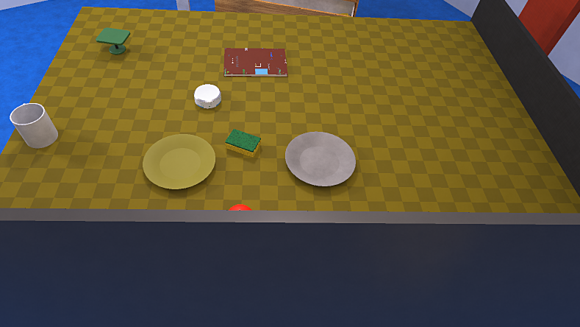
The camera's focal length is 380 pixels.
Can you measure point [300, 102] to the plate at [320, 158], in centimeters?
24.5

How far away does the plate at [320, 158] sit from the point where this was shot, in centimeters?
110.6

Farther one, point [19, 126] or the book at [254, 62]?
book at [254, 62]

Length of the straight line joining the mug at [34, 130] and the book at [254, 62], in centimeters?
71.7

